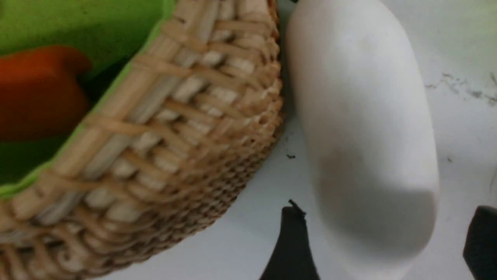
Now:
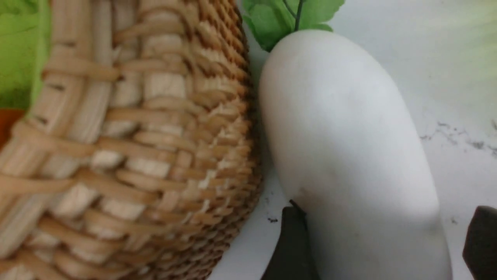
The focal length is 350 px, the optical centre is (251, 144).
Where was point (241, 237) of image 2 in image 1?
[262, 171]
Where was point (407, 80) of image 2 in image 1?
[417, 34]
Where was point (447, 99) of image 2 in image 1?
[452, 52]
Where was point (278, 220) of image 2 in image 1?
[295, 157]
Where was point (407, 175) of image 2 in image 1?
[415, 108]
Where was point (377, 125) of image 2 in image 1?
[393, 65]
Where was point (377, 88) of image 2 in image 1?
[394, 33]
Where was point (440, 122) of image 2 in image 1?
[445, 73]
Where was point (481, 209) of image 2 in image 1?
on the gripper
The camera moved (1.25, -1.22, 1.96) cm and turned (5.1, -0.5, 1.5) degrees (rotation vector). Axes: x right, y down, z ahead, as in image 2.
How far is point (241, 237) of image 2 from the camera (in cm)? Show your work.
Same point in image 1: (262, 171)
Lens distortion: small
With the camera's turn undone = (262, 171) rotated by (-5.1, 0.5, -1.5) degrees = (266, 202)
Parallax in y = 202 − 237 = -35 px
Pixels from centre = 202 − 144 = 58 px
Depth = (focal length × move down − pixels from centre × move ahead) ÷ parallax = (350 × (-1.22) − 58 × 1.96) ÷ (-35) = (-427 − 113.68) ÷ (-35) = -540.68 ÷ (-35) = 15.4 cm
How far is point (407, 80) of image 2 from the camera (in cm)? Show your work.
Same point in image 1: (417, 34)
Lens distortion: small
With the camera's turn undone = (417, 34) rotated by (-5.1, 0.5, -1.5) degrees = (414, 63)
Parallax in y = 63 − 80 = -17 px
Pixels from centre = 63 − 144 = -81 px
Depth = (focal length × move down − pixels from centre × move ahead) ÷ parallax = (350 × (-1.22) − (-81) × 1.96) ÷ (-17) = (-427 − (-158.76)) ÷ (-17) = -268.24 ÷ (-17) = 15.8 cm
